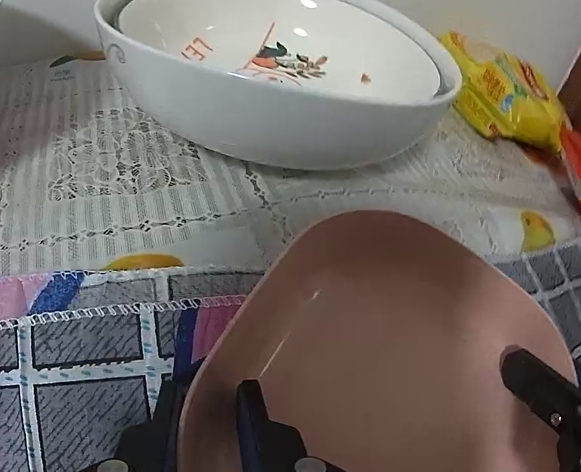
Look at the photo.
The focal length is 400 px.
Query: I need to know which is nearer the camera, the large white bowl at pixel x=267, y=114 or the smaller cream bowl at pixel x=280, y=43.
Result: the large white bowl
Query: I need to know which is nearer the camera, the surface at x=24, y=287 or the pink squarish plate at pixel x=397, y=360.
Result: the surface at x=24, y=287
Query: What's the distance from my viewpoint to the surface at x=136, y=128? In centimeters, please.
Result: 20.2 centimeters
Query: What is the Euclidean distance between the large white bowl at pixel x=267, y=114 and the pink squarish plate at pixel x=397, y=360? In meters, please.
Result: 0.103 meters
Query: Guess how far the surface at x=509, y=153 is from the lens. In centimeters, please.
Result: 30.4 centimeters
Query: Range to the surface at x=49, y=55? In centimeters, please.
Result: 23.8 centimeters
